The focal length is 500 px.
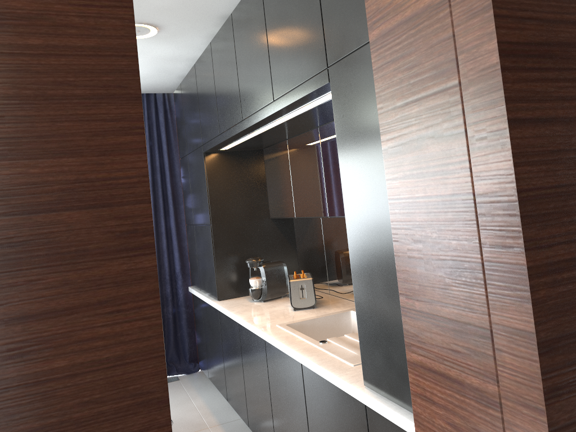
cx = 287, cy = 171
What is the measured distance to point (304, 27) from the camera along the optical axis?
1994mm

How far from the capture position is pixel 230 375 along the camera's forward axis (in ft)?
11.5

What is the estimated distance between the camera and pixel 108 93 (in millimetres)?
657

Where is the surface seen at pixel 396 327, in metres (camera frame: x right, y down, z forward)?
(0.34, 0.49, 1.56)

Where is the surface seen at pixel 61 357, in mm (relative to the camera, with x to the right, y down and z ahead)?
(-277, 227, 607)

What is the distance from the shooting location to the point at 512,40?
0.95 metres

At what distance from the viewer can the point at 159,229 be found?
4525 millimetres

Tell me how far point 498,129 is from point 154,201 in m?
3.92

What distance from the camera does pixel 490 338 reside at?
101 cm

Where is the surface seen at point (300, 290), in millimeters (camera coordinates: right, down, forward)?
(79, 740, 3092)

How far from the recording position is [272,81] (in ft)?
7.71

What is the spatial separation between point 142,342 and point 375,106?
1123mm

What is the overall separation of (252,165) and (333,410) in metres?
2.16

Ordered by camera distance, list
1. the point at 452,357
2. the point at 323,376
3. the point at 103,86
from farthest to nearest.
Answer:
the point at 323,376
the point at 452,357
the point at 103,86

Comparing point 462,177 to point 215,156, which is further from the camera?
point 215,156

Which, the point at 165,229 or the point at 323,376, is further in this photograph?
the point at 165,229

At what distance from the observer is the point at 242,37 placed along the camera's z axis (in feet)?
8.85

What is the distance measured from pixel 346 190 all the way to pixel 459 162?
2.48ft

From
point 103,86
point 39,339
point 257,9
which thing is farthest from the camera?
point 257,9

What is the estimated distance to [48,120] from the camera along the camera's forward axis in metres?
0.63

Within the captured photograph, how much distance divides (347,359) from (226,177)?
1988 millimetres

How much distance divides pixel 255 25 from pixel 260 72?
0.25 meters
